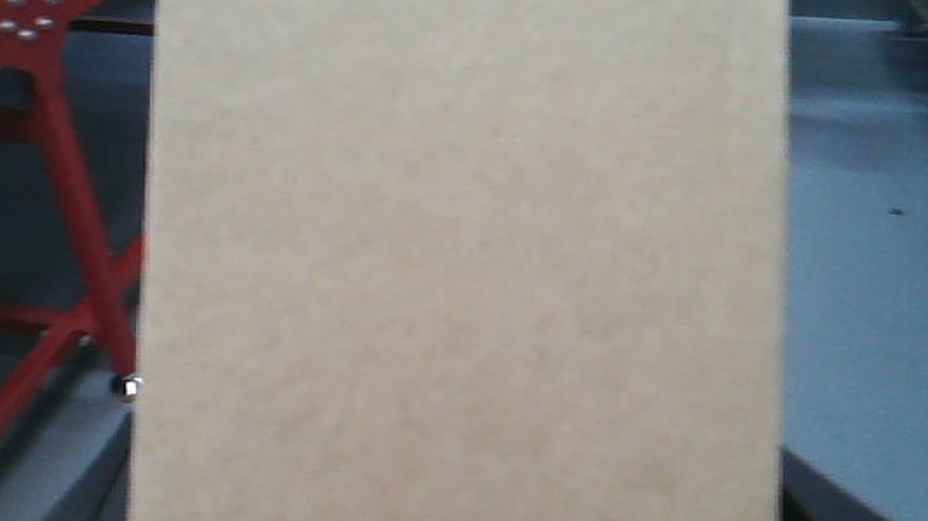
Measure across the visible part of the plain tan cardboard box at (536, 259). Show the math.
Real size ≈ 5.3 cm
Opposite edges: (145, 259), (782, 259)
Size in the image = 782 - 145 = 637 px
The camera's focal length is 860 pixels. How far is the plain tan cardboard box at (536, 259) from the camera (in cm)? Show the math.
Depth = focal length · real size / size in the image = 860 · 5.3 / 637 = 7.2 cm
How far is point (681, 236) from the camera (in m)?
0.070
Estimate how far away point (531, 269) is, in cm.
6.9
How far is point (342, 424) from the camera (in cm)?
6.8
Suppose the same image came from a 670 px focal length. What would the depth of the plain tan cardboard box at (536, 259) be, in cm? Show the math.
Depth = focal length · real size / size in the image = 670 · 5.3 / 637 = 5.6 cm
